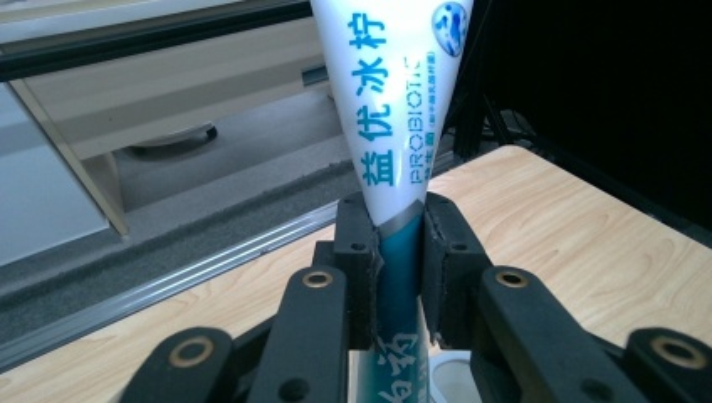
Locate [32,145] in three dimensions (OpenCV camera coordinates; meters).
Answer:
(-0.931, -0.163, 1.041)

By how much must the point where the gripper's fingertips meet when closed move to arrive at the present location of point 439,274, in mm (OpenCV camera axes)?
(8, 8, -35)

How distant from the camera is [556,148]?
1.303m

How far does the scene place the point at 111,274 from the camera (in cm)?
122.9

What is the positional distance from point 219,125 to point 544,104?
154.3 cm

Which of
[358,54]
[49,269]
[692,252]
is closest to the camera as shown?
[358,54]

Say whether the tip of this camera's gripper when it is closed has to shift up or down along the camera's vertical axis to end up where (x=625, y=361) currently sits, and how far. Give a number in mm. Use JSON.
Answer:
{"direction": "down", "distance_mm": 18}

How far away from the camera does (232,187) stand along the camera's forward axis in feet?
5.004

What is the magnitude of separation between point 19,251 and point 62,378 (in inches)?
47.26

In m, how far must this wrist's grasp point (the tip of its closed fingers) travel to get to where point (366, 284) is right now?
0.038

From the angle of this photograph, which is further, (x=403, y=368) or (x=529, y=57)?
(x=529, y=57)

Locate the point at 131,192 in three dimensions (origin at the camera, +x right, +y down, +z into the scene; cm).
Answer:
(-95.7, -4.1, 154.4)

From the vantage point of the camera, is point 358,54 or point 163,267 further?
point 163,267

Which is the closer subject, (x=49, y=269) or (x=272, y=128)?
(x=49, y=269)

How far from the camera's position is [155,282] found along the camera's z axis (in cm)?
119.0

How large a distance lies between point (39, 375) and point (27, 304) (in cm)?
112.8

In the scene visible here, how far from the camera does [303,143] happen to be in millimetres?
1742

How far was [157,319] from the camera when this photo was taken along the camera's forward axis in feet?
1.212

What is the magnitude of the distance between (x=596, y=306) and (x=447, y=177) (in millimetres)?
238

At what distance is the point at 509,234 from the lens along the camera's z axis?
1.396 feet

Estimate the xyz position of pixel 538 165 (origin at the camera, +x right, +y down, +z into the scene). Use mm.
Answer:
(261, -52, 521)

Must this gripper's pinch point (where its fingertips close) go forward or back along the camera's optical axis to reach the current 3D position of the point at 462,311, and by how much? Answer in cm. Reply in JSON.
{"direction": "back", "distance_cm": 3.6}

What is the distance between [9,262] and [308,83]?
1182 mm

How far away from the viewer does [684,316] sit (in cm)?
33.6

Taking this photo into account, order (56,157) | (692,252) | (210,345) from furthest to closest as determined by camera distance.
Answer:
1. (56,157)
2. (692,252)
3. (210,345)

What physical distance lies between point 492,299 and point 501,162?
51.0cm

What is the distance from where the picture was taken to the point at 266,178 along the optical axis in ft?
5.085
